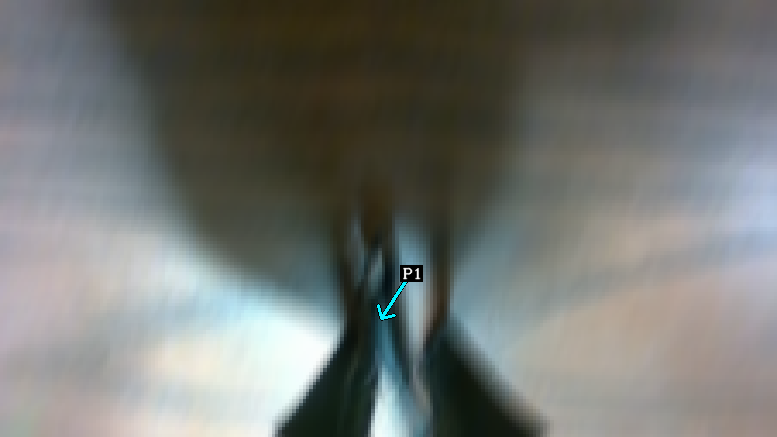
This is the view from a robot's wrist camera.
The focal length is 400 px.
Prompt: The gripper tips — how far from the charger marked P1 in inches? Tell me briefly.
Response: My estimate: 0.5 inches.

